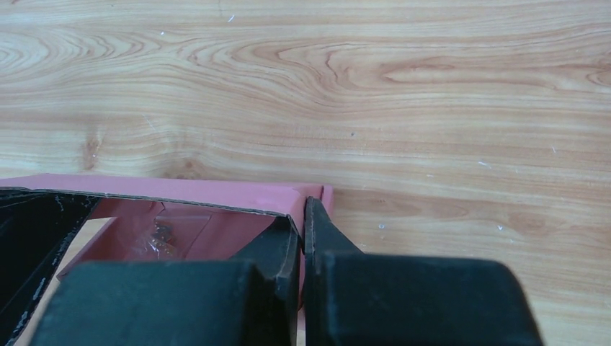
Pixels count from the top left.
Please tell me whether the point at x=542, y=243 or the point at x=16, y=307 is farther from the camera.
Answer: point at x=542, y=243
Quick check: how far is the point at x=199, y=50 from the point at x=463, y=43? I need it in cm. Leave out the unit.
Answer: 20.4
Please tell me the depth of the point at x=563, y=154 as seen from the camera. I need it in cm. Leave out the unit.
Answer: 18.6
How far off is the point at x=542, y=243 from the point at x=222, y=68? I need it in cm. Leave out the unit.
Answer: 24.8
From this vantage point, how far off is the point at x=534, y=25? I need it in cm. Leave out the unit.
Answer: 20.8
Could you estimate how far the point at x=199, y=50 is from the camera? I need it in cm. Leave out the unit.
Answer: 25.6
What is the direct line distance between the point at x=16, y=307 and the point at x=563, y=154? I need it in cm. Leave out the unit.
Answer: 28.6
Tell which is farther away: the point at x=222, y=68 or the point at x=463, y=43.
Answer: point at x=222, y=68
